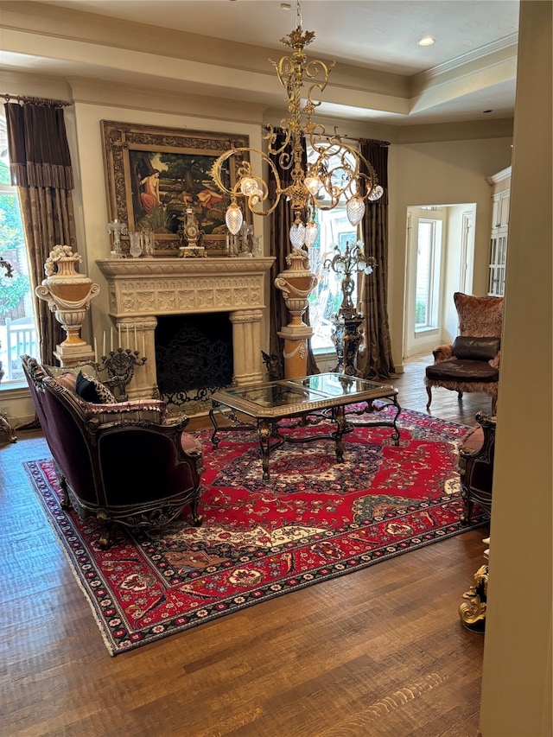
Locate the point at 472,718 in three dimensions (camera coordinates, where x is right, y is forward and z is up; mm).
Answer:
(684, 1895, -1223)

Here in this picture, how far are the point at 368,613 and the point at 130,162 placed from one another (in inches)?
186

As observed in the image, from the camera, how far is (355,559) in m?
2.93

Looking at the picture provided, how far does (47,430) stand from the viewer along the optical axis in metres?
3.64

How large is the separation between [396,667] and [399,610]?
372 millimetres

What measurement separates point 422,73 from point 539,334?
600cm

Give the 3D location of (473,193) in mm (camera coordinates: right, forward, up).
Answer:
(2688, 7410, 2398)

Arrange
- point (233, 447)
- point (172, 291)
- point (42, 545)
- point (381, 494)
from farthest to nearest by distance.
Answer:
point (172, 291), point (233, 447), point (381, 494), point (42, 545)

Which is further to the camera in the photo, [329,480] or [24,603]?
[329,480]

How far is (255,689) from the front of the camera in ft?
6.70

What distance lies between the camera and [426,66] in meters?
6.03

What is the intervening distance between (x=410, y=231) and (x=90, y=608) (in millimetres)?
7320

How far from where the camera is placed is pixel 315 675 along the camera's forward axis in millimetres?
2109

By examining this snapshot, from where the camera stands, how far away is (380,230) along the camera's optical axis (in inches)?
281

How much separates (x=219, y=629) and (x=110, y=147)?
15.1ft

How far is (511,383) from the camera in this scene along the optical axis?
4.77 ft

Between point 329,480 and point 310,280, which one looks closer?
point 329,480

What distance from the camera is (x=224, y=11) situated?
4.56m

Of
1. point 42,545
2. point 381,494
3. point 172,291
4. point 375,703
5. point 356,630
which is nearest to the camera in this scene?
point 375,703

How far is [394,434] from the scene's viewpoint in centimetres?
485

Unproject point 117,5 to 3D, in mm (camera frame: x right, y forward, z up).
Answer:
(-1310, 4453, 2982)

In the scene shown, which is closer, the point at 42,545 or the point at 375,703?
the point at 375,703

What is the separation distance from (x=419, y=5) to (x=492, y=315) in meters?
3.13
